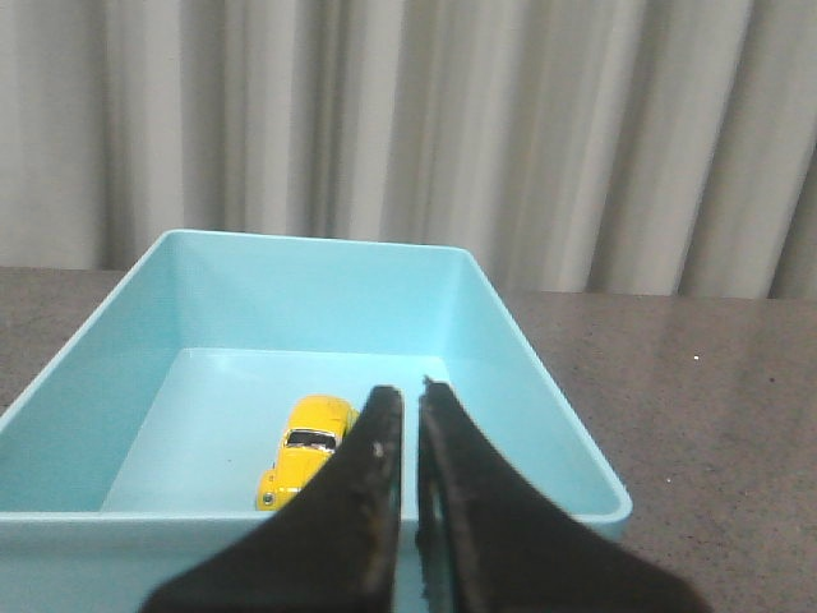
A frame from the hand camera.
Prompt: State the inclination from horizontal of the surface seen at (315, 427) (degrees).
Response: About 9 degrees

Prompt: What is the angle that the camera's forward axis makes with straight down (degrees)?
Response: About 67 degrees

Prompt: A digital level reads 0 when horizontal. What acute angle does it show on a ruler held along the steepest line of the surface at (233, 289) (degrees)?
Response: About 89 degrees

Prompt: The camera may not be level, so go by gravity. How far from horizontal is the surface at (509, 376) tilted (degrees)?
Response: About 88 degrees

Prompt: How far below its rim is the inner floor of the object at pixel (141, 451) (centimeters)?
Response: About 9.7 centimetres

